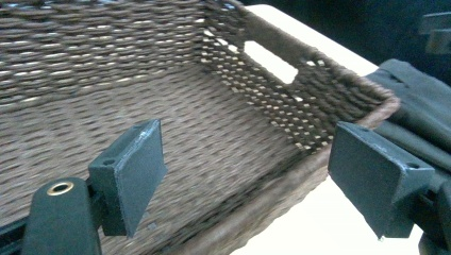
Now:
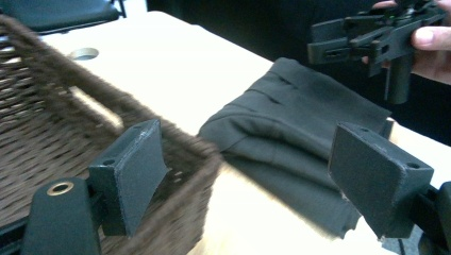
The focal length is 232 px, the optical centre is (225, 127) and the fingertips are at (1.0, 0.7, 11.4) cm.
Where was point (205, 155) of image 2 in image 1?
[385, 98]
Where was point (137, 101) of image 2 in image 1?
[324, 54]
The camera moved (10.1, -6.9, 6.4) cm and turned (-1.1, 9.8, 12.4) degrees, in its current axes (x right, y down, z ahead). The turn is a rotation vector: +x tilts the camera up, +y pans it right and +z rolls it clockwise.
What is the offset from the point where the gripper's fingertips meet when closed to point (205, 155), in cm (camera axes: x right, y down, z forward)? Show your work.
In image 1: (385, 98)
Lens distortion: small
Corrected for the turn = (385, 98) rotated by (1.1, -9.8, -12.4) degrees = (324, 70)
Disparity in x = 324 - 205 = 119 px
Pixels from centre = 324 - 225 = 99 px
Depth = (focal length * move right - pixels from centre * move ahead) / disparity = (232 * 10.1 - 99 * 6.4) / 119 = (2343.2 - 633.6) / 119 = 1709.6 / 119 = 14.4 cm
Right of the camera = (x - centre x) * depth / focal length = (205 - 225) * 14.4 / 232 = -1.2 cm
Down from the camera = (y - centre y) * depth / focal length = (155 - 127) * 14.4 / 232 = 1.7 cm
Offset = (right, down, depth) - fingertips = (-1.2, 1.7, 14.4) - (1.0, 0.7, 11.4) = (-2.2, 1.0, 3.0) cm
Would closing now pinch that exact spot? no
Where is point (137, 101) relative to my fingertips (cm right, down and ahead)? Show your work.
In image 1: (324, 54)
Lens distortion: small
Corrected for the turn = (324, 54) rotated by (1.1, -9.8, -12.4) degrees = (263, 38)
Disparity in x = 263 - 137 = 126 px
Pixels from centre = 263 - 225 = 38 px
Depth = (focal length * move right - pixels from centre * move ahead) / disparity = (232 * 10.1 - 38 * 6.4) / 126 = (2343.2 - 243.2) / 126 = 2100 / 126 = 16.7 cm
Right of the camera = (x - centre x) * depth / focal length = (137 - 225) * 16.7 / 232 = -6.3 cm
Down from the camera = (y - centre y) * depth / focal length = (101 - 127) * 16.7 / 232 = -1.9 cm
Offset = (right, down, depth) - fingertips = (-6.3, -1.9, 16.7) - (1.0, 0.7, 11.4) = (-7.3, -2.6, 5.3) cm
Would closing now pinch that exact spot? no
